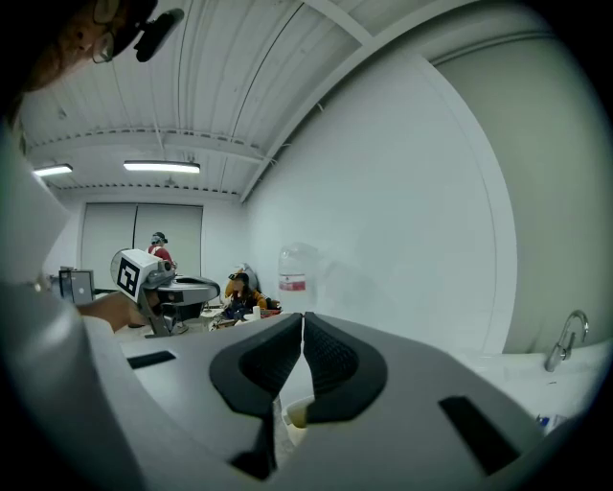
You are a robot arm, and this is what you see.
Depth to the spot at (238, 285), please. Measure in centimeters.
173.3 cm
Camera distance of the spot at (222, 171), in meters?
2.402 m
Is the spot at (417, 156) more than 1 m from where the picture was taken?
no
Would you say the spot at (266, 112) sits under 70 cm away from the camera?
no
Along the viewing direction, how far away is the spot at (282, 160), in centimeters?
186.4 cm
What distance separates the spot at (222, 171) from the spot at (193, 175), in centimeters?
65.7 cm
